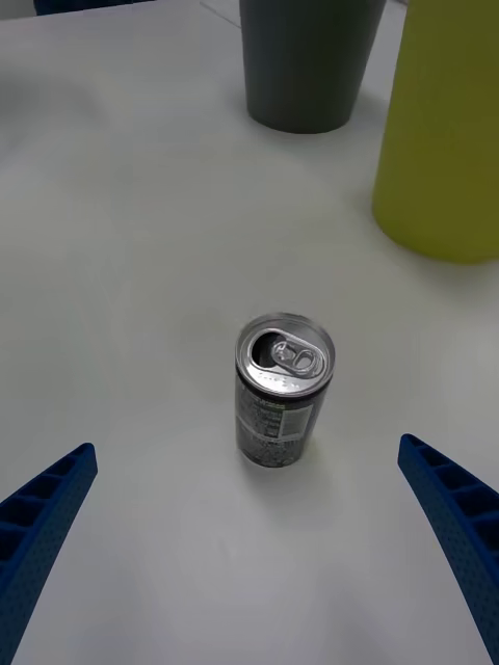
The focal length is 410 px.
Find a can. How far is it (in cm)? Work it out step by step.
Location: (283, 377)
Edges: (236, 390), (325, 390)
Apparent span = 325 - 236 = 89 px
Real span: about 4.7 cm
Distance = focal length * real span / apparent span = 410 * 4.7 / 89 = 21.7 cm
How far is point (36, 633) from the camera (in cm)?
21.4
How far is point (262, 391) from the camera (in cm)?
19.8
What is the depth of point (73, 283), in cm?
36.9
